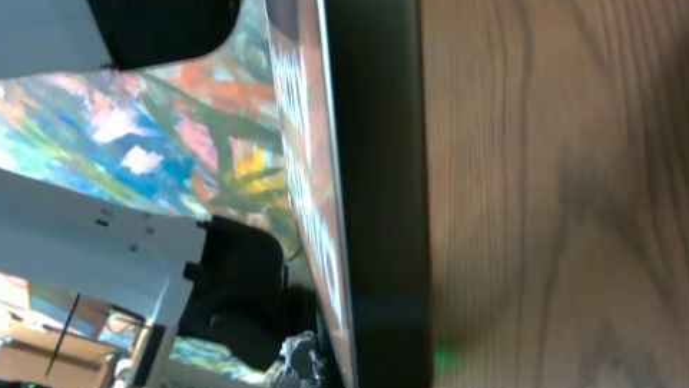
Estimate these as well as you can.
Tell which is farther away: the spot at 494,347 or the spot at 189,30. the spot at 494,347
Tell which is farther away: the spot at 507,66 or the spot at 600,5. the spot at 507,66
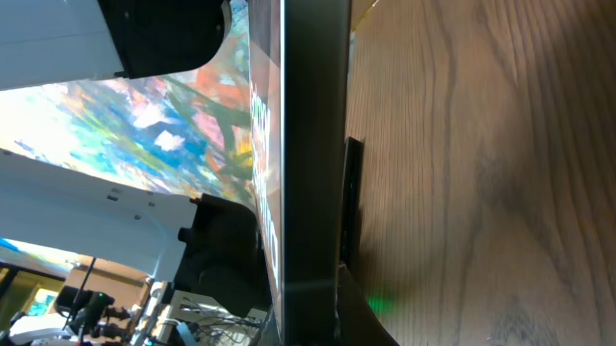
Tell which is farther away: the spot at 169,173 or the spot at 439,320. the spot at 169,173
Tell which is farther away: the spot at 541,13 or the spot at 386,101. the spot at 386,101
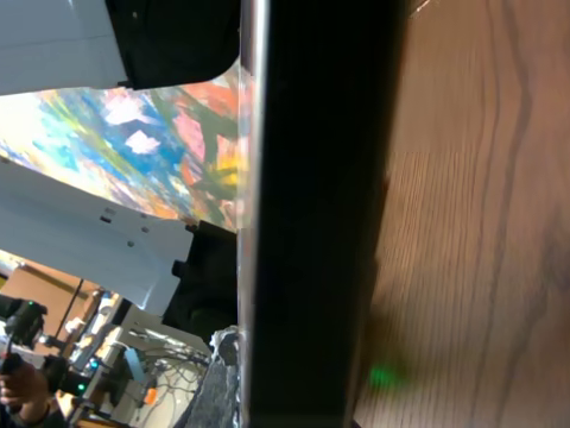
Tell which is farther away: the spot at 417,290 or the spot at 538,225. the spot at 417,290
Tell which is farther away: the spot at 424,225 or the spot at 39,134. the spot at 39,134
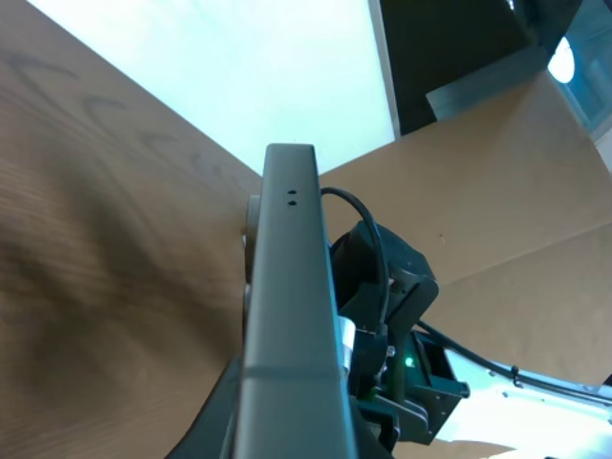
Tell which is farther away: the spot at 43,33 or the spot at 509,333. the spot at 509,333
Tell which is farther away: the spot at 431,247 or the spot at 181,40. the spot at 431,247
